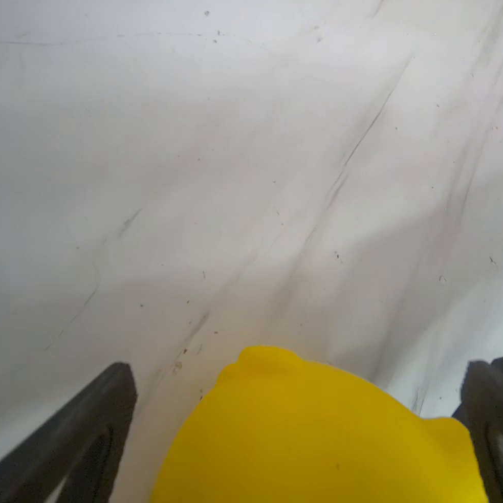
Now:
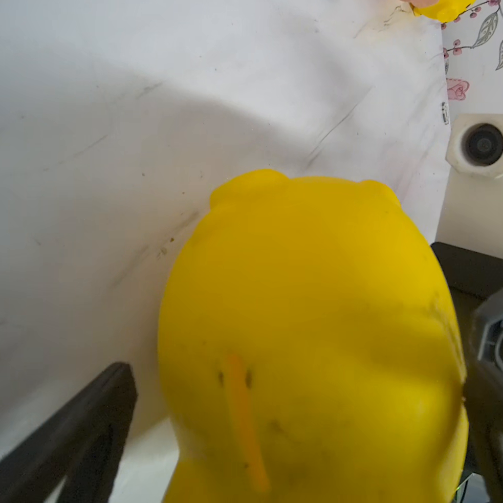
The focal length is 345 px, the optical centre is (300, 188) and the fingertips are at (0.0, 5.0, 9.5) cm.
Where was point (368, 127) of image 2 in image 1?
[412, 109]
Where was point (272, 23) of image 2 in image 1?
[257, 69]
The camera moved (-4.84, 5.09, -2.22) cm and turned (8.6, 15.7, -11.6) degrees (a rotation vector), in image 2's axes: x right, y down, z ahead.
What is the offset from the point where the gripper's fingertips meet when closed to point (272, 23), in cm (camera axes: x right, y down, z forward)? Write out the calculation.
Match in image 1: (257, 69)
Lens distortion: small
Without the rotation = (257, 69) rotated by (-8.6, -15.7, 11.6) degrees = (181, 103)
Parallax in x = 181 − 272 = -91 px
Pixels from centre = 181 − 300 = -119 px
Depth = (focal length × move right − pixels from centre × move ahead) / parallax = (345 × (-4.84) − (-119) × (-2.22)) / (-91) = (-1669.8 − 264.18) / (-91) = -1933.98 / (-91) = 21.3 cm
Right of the camera ≈ -1.7 cm
Down from the camera ≈ -9.5 cm
Offset = (right, down, depth) − fingertips = (-1.7, -9.5, 21.3) − (0.0, 5.0, 9.5) = (-1.7, -14.5, 11.8) cm
Between the fingers? no
